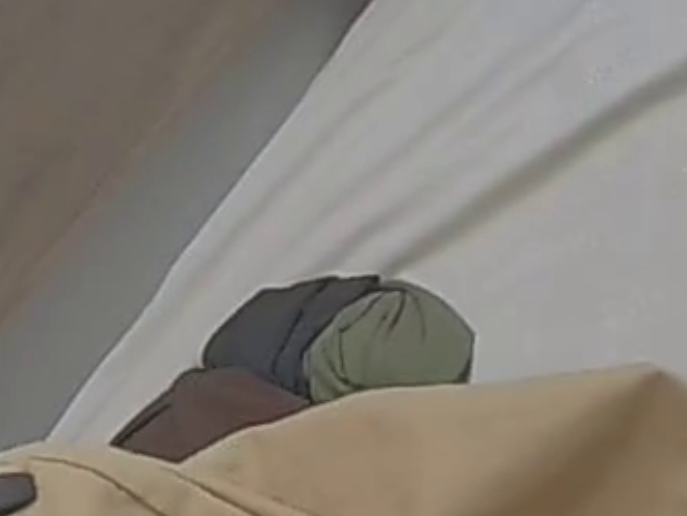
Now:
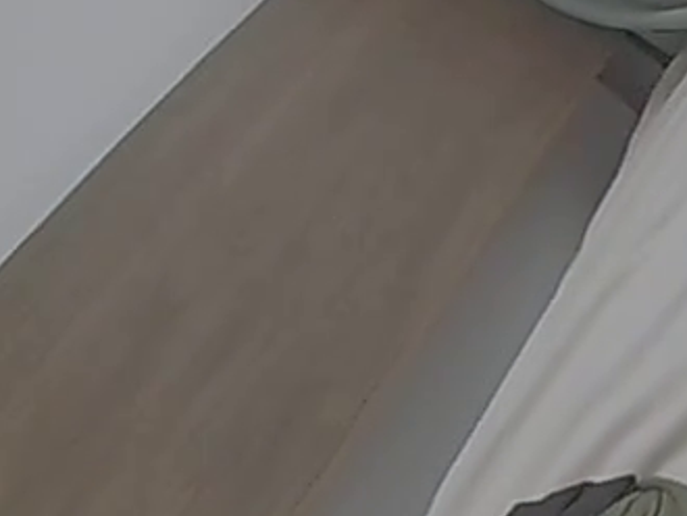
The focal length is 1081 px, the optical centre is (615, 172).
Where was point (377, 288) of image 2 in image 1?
[132, 64]
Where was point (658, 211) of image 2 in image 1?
[419, 34]
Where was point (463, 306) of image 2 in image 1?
[212, 95]
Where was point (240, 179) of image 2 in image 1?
out of view
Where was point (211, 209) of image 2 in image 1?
out of view
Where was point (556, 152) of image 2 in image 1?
out of view
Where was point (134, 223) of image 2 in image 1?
out of view
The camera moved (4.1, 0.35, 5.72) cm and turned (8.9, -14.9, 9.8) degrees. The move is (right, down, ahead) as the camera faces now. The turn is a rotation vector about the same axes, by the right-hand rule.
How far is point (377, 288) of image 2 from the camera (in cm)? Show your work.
Same point in image 1: (132, 64)
Lens distortion: too large to triangulate
Depth ≈ 118.0 cm
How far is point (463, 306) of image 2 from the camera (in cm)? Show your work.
Same point in image 1: (212, 95)
Lens distortion: too large to triangulate
Depth ≈ 122.6 cm
